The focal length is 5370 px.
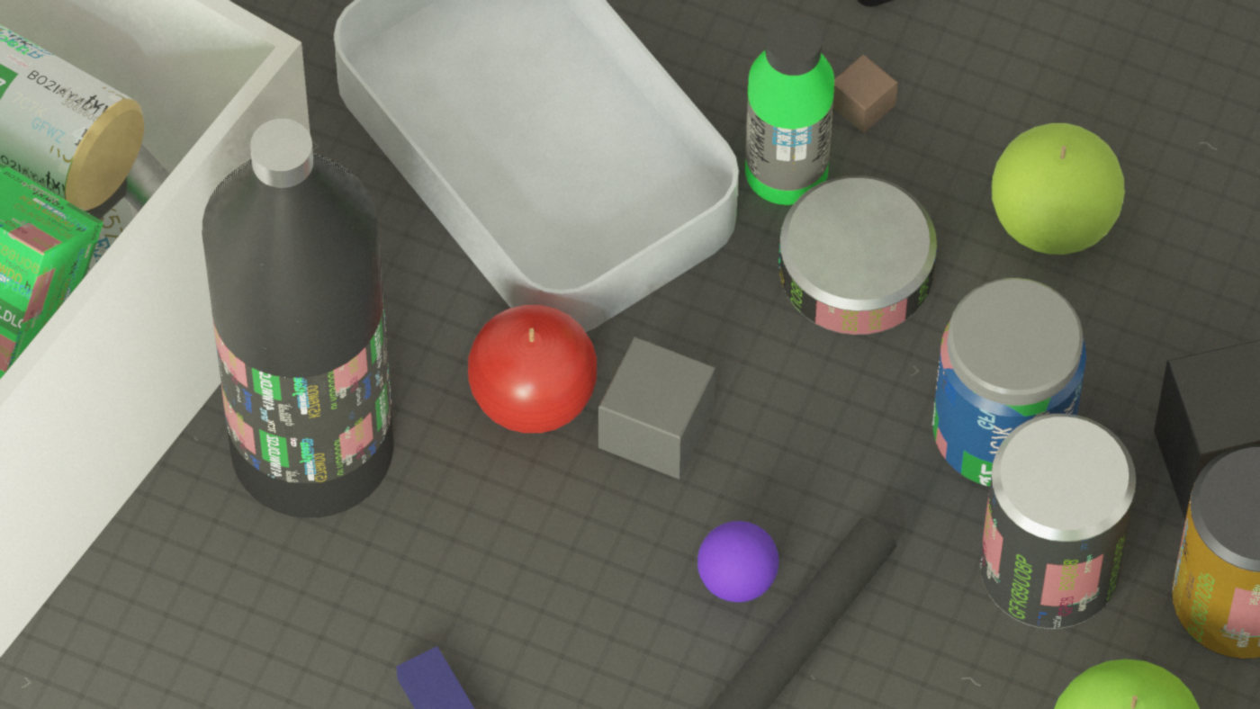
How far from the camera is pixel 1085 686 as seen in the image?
9.014ft

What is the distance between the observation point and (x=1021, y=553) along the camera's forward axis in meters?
2.770

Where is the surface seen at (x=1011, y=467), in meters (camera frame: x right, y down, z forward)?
(0.196, 0.058, 2.759)

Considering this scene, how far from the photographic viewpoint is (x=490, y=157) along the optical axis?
297.3 centimetres

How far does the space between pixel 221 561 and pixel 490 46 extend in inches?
13.83

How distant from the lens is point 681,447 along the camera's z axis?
2851 mm

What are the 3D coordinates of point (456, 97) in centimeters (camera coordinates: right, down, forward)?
(-9.7, -14.3, 299.2)

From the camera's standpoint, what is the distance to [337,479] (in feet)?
9.301

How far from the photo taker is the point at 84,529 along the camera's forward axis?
9.313 ft

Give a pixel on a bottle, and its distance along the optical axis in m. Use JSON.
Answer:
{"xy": [789, 112], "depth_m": 2.880}

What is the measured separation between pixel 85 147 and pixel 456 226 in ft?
0.832

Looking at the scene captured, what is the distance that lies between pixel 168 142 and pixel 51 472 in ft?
0.812

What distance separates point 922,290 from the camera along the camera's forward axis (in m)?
2.910

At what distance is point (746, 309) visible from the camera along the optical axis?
2.930 metres

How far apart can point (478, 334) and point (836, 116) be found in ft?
0.853
